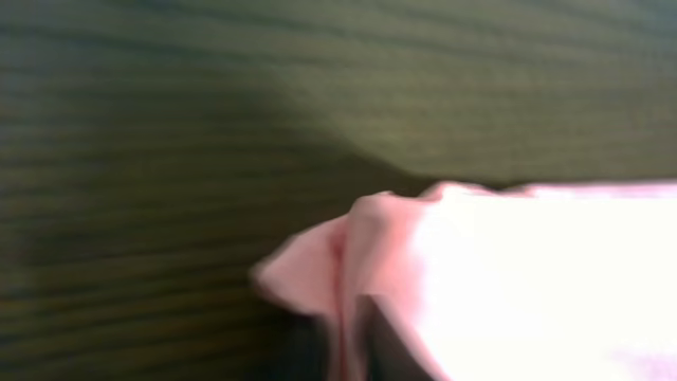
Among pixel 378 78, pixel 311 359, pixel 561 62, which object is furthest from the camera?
pixel 561 62

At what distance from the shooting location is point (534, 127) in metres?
0.141

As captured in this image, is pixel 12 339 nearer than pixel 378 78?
Yes

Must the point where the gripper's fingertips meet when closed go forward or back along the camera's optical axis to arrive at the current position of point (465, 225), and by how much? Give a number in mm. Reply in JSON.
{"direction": "forward", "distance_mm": 30}

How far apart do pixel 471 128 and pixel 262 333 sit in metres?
0.102

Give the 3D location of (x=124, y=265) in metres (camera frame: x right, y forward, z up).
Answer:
(-0.057, 0.090, -0.020)

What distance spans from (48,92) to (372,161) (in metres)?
0.094

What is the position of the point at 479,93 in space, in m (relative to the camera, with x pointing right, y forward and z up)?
(0.054, 0.135, 0.038)

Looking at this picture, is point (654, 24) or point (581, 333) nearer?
point (581, 333)

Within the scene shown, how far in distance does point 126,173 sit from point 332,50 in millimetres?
75

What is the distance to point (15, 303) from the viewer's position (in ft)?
0.268

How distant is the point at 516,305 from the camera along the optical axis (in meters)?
0.129

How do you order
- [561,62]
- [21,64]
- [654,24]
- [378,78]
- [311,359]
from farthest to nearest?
[654,24], [561,62], [378,78], [21,64], [311,359]

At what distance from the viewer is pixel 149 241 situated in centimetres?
9.3

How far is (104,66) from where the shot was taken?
9.6 cm

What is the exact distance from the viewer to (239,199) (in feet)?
0.333

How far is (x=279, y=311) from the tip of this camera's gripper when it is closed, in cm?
1.8

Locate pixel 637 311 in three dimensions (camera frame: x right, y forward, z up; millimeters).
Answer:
(125, 144, -51)

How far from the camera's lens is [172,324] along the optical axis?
0.091m

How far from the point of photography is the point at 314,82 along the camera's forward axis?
11.5 cm

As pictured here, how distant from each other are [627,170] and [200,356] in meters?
0.187

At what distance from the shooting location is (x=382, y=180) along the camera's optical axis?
117 mm

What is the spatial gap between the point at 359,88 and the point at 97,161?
8.2 centimetres

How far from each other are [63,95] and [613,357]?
214 millimetres

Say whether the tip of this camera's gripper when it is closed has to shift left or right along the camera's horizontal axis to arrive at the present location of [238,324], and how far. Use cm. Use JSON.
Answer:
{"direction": "left", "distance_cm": 2.8}

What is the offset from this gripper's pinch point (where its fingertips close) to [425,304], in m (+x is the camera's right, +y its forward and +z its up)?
(0.030, 0.022, -0.005)

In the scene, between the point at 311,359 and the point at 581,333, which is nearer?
the point at 311,359
